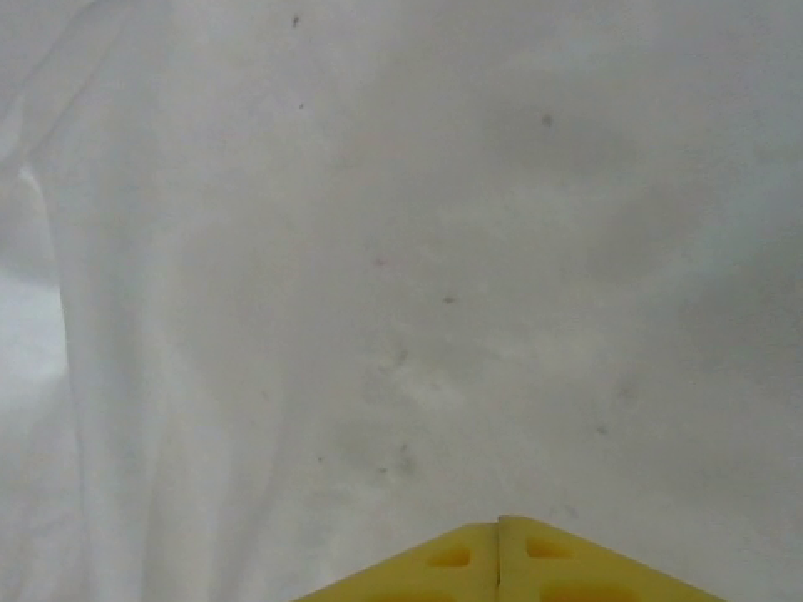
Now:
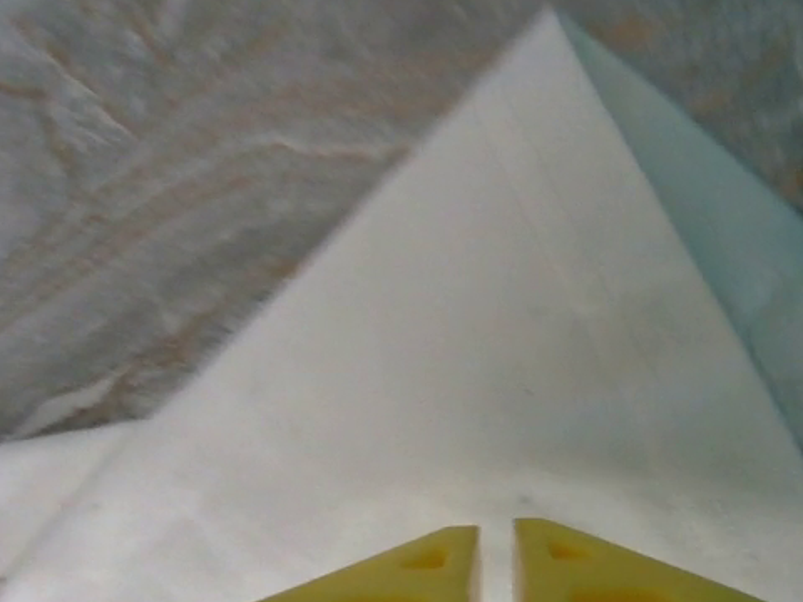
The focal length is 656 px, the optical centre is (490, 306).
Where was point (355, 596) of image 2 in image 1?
on the gripper
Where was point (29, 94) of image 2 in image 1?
out of view
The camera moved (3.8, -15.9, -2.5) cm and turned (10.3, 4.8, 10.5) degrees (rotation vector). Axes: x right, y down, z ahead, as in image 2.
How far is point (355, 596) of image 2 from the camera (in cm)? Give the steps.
Same point in image 1: it moves with the camera, so can't triangulate
Estimated depth: about 7.1 cm
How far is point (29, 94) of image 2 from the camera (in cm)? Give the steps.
Same point in image 1: out of view, so can't triangulate
Estimated depth: about 18.1 cm
